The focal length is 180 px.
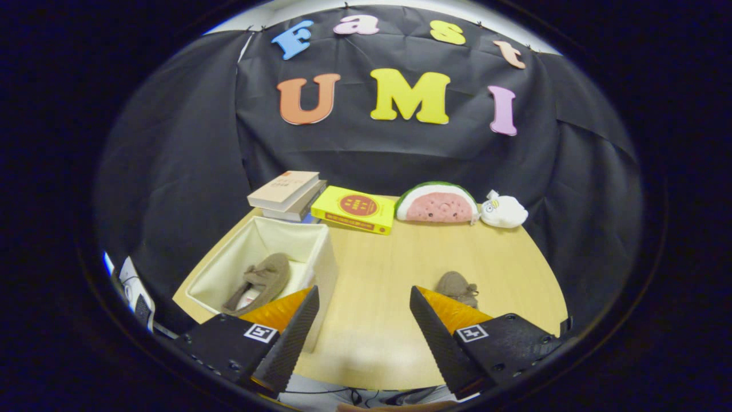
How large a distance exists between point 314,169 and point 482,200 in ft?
3.039

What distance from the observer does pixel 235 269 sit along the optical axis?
1.007ft

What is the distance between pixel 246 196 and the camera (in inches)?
37.97

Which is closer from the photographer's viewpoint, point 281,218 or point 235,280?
point 235,280

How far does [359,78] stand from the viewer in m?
0.650

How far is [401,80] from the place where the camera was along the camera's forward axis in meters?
0.628

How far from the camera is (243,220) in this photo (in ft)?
1.972

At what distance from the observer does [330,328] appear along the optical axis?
0.273 m

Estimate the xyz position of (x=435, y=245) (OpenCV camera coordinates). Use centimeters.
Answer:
(19.3, 12.5, 52.4)

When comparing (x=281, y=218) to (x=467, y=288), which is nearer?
(x=467, y=288)

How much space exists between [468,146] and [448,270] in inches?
26.28

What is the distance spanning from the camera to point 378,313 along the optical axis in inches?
12.39

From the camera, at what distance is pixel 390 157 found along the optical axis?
33.01 inches

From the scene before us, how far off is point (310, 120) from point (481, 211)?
0.904m

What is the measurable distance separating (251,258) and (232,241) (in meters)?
0.082

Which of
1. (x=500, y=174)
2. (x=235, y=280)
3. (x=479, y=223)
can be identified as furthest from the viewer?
(x=500, y=174)

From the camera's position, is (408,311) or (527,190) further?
(527,190)

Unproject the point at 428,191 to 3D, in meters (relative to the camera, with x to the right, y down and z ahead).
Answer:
(0.188, -0.064, 0.586)

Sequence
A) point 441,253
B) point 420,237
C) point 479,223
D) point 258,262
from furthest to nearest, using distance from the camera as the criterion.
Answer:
point 479,223 → point 420,237 → point 441,253 → point 258,262

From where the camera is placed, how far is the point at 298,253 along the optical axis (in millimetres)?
400

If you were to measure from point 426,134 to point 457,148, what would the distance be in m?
0.166

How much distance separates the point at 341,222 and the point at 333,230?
0.040m

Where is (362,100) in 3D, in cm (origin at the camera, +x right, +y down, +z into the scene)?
(-3.9, -57.3, 71.3)
